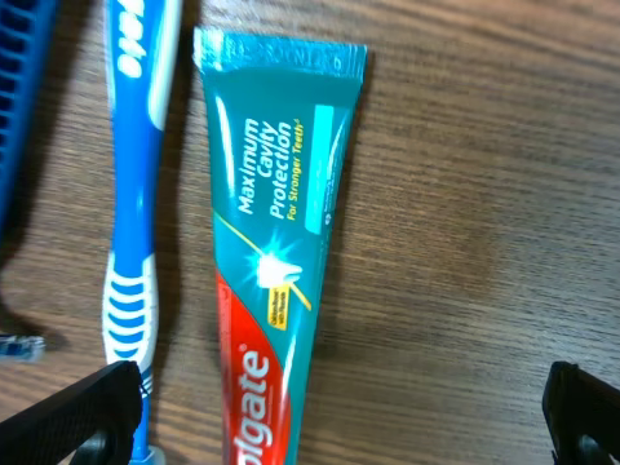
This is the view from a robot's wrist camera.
Question: How should the TCP move, along its own three axes, to reach the blue razor at <16, 20>? Answer in a sentence.
Answer: Using the gripper's own axes, the move from the fingertips to the blue razor at <16, 20> is 6.4 centimetres to the left, 7.4 centimetres up and 2.1 centimetres forward.

Question: Which way, up or down in the wrist camera picture, should the jaws move so they point straight at the toothpaste tube? Answer in a sentence.
Answer: Judging by the wrist camera, the tool tip reaches alignment with the toothpaste tube by moving up.

Question: How much does the wrist need to advance for the fingertips to be even with the toothpaste tube? Answer in a sentence.
Answer: Ignoring sideways offset, the toothpaste tube is ahead of the fingertips along the tool axis by 1.9 centimetres.

